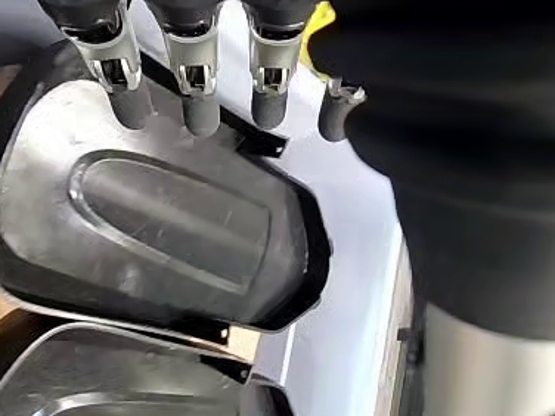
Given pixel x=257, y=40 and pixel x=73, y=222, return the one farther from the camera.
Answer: pixel x=73, y=222
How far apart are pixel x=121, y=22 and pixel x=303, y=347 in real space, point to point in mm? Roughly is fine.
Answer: 474
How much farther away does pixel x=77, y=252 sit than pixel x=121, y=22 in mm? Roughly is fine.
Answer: 193
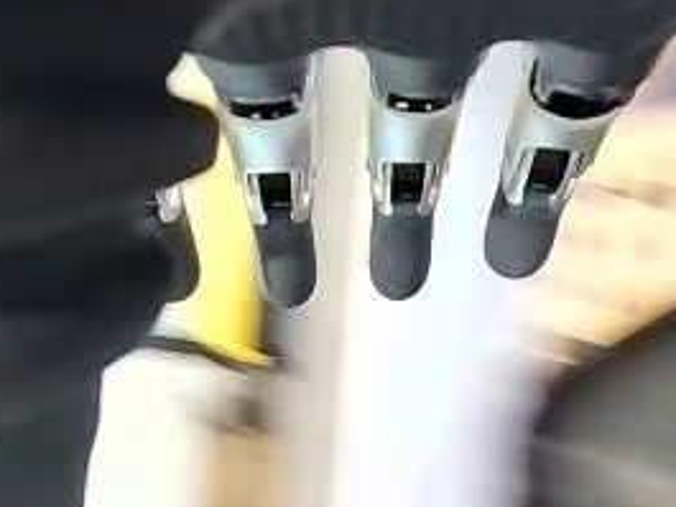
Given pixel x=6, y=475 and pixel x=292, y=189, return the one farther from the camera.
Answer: pixel x=292, y=189
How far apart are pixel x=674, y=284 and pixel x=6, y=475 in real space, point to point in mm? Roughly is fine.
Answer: 297
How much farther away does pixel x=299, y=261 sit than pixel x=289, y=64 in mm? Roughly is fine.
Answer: 54
